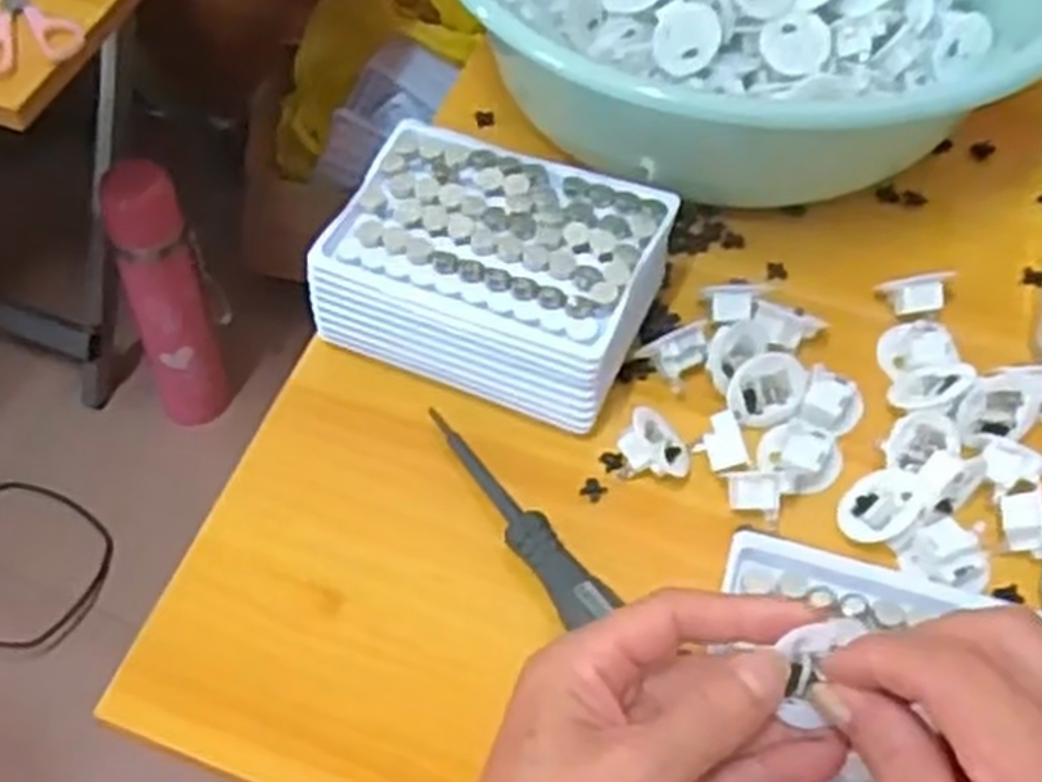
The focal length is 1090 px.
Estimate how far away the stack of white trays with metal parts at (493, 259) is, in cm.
47.2
